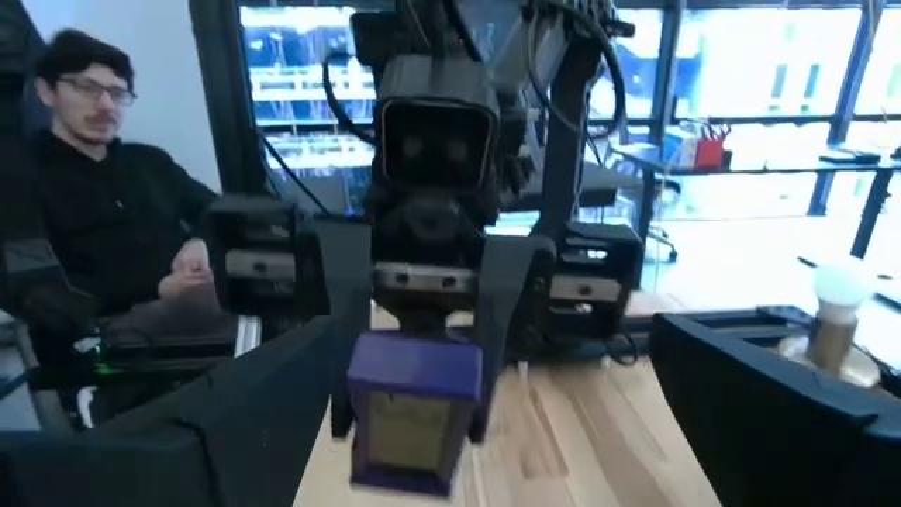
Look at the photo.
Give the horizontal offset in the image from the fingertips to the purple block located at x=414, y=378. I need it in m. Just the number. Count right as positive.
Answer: -0.022
